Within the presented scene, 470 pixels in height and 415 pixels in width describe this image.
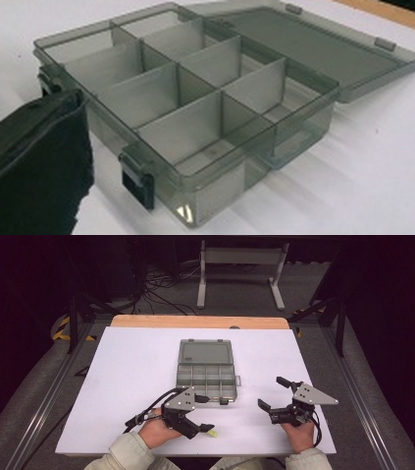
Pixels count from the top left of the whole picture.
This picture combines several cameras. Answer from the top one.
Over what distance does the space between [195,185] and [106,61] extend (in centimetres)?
14.5

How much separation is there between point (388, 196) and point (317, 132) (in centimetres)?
5.8

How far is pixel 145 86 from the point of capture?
27.7 centimetres

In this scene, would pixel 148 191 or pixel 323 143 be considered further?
pixel 323 143

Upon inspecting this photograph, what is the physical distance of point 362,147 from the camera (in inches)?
10.73

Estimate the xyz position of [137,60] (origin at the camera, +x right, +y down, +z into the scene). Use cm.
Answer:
(-5.3, -4.5, 31.9)

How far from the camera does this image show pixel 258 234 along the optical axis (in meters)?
0.221

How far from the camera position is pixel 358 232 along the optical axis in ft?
0.718

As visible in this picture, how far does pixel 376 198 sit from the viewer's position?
0.236 metres

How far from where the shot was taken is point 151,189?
8.81 inches

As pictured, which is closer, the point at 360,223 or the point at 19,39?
the point at 360,223

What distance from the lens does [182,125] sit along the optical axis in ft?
0.815

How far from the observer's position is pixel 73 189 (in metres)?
0.081

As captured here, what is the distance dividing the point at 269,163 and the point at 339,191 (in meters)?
0.054

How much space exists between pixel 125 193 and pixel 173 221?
37 mm

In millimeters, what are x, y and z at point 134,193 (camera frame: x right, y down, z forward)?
(-40, 42, 235)

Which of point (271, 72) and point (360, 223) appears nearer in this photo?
point (360, 223)

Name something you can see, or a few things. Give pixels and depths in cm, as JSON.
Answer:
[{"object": "box", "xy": [193, 104], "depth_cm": 24.7}]
